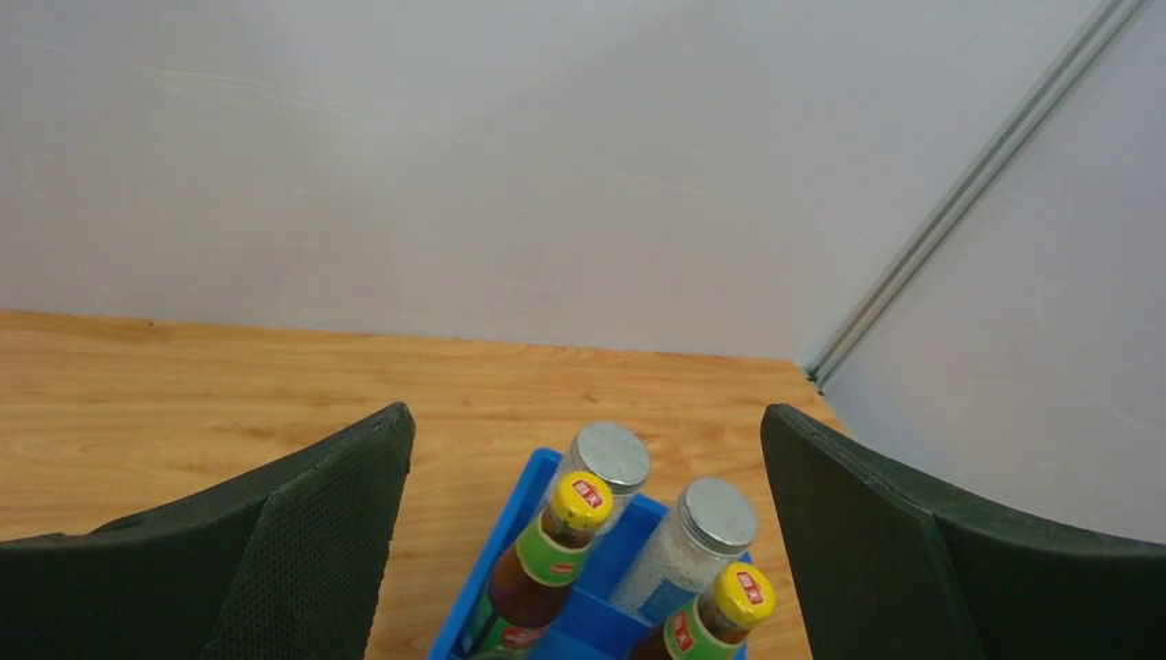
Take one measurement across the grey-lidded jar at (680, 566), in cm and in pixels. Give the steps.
Physical size ≈ 12.3 cm
Endpoints: (644, 619), (736, 489)
Apparent size = √((736 - 644)² + (619 - 489)²) = 159 px
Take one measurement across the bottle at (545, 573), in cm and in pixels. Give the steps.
Physical size ≈ 4.5 cm
Endpoints: (503, 553), (571, 586)
Apparent size = √((571 - 503)² + (586 - 553)²) = 76 px
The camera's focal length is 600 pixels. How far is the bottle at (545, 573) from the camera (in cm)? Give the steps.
Depth = focal length × physical size / apparent size = 600 × 4.5 / 76 = 35.5 cm
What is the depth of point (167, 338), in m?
0.530
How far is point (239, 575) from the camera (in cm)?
7.1
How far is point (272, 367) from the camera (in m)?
0.553
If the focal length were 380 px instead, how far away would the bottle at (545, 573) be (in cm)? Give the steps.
Depth = focal length × physical size / apparent size = 380 × 4.5 / 76 = 22.5 cm
